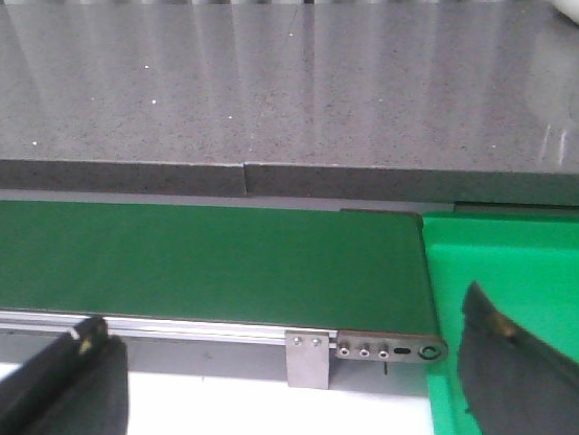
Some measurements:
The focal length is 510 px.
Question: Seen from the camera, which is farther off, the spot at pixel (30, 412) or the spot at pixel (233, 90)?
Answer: the spot at pixel (233, 90)

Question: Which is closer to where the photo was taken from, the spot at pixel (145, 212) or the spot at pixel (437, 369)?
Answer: the spot at pixel (437, 369)

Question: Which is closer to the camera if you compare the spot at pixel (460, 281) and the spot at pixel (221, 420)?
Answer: the spot at pixel (221, 420)

